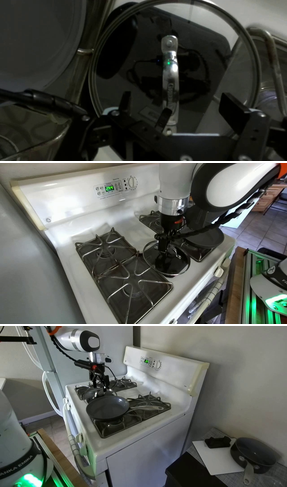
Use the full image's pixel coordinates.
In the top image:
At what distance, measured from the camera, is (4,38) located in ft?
0.593

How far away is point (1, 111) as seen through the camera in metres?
0.253

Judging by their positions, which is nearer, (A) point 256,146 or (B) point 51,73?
(A) point 256,146

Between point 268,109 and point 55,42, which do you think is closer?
point 55,42

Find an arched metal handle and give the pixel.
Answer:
[170, 74]

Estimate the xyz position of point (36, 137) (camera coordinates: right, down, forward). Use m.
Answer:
(-0.178, 0.092, 0.270)

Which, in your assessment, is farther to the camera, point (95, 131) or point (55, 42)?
point (55, 42)

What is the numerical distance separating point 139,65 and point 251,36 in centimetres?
15.0

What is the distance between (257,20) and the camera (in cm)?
21.1

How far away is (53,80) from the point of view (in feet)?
0.518

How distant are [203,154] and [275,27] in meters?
0.221

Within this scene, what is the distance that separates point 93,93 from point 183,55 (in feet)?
0.430

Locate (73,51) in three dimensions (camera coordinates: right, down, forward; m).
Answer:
(-0.065, -0.028, 0.151)

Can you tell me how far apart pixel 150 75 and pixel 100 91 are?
7.2 centimetres

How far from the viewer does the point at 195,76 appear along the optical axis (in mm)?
226

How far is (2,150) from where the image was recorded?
0.852 ft

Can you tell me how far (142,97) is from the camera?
0.231 m

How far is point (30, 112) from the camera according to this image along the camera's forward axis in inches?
9.94
